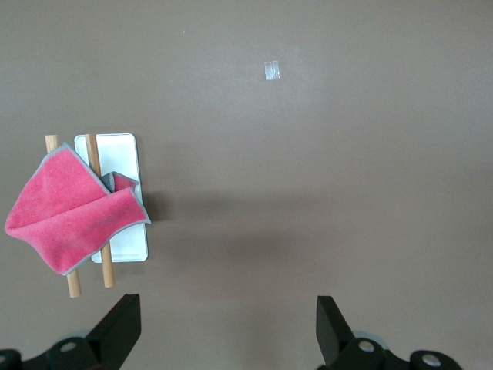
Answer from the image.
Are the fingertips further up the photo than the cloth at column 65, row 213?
no
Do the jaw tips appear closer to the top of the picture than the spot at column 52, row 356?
yes
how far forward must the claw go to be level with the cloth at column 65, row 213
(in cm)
24.4
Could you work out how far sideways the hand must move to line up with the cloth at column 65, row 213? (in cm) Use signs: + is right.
-24.2
